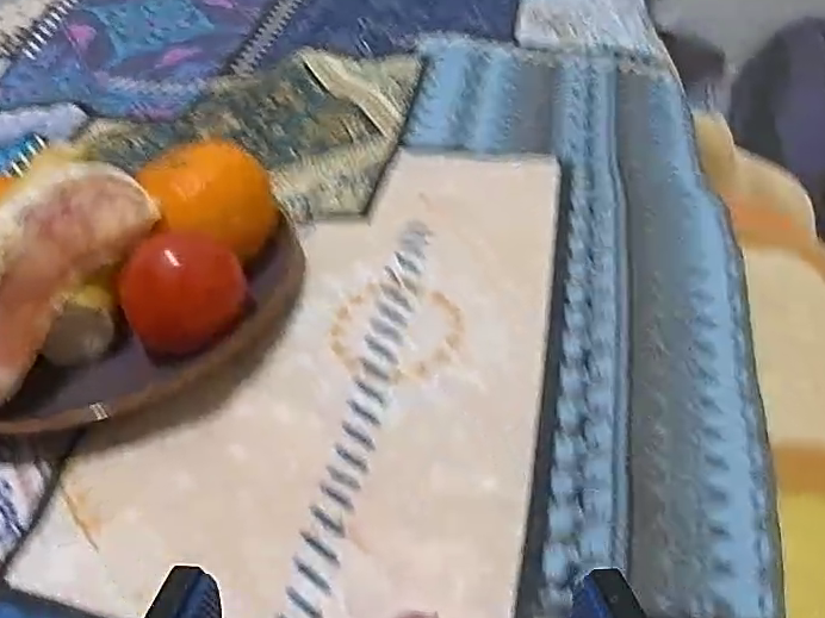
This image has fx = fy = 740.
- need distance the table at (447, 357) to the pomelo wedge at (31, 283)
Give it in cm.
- ~16.2 centimeters.
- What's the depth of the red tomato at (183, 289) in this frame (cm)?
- ~25.6 centimeters.
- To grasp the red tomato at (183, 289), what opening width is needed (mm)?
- ~48 millimeters.
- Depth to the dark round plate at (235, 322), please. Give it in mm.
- ~276 millimeters.
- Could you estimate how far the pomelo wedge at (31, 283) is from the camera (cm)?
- ~25.1 centimeters.
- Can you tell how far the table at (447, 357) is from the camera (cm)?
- ~28.2 centimeters.
